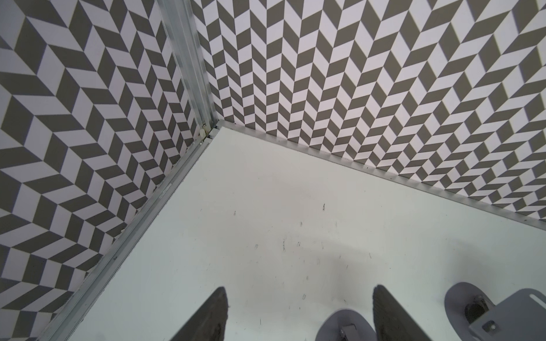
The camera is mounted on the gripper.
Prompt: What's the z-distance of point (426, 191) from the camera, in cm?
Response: 40.1cm

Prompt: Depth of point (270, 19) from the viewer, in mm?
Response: 303mm

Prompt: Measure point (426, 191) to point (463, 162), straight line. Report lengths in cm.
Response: 8.6cm

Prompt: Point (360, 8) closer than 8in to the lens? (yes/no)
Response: No

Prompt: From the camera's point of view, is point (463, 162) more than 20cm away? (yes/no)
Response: Yes

